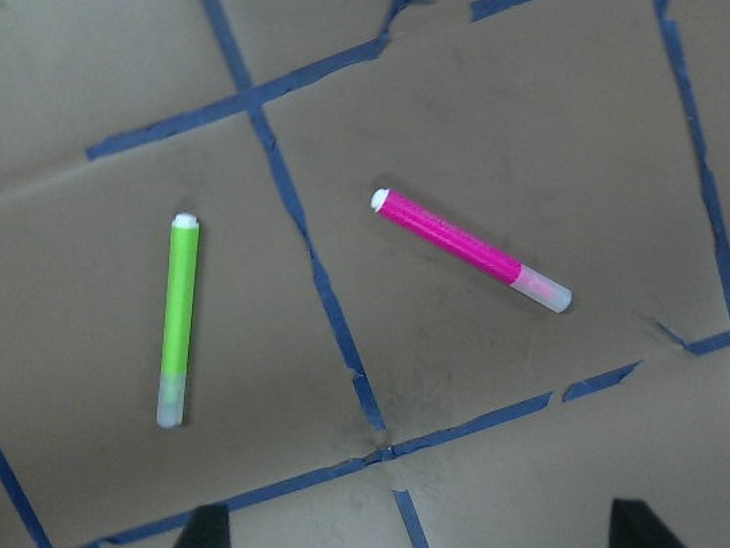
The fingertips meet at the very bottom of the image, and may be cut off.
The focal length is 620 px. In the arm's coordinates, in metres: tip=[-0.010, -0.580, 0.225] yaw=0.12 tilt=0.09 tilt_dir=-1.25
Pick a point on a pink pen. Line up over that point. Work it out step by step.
Pink pen: at (389, 204)
Where the gripper would land: (384, 320)
Gap right in the picture ≈ 0.004 m
Gap up in the picture ≈ 0.072 m
Picture right, in the arm's axes = (cos(yaw), sin(yaw)) = (cos(0.12), sin(0.12)) = (0.993, 0.120)
Picture up, in the arm's axes = (-sin(yaw), cos(yaw)) = (-0.120, 0.993)
Move = gap right · picture right + gap up · picture up = 0.004 · (0.993, 0.120) + 0.072 · (-0.120, 0.993) = (-0.005, 0.072) m
Target = tip + move = (-0.010, -0.580) + (-0.005, 0.072) = (-0.015, -0.508) m
Length of the move = √((-0.005)² + 0.072²) = 0.072 m
Lined up already (within 0.02 m)? 0.072 ≥ 0.02, so no
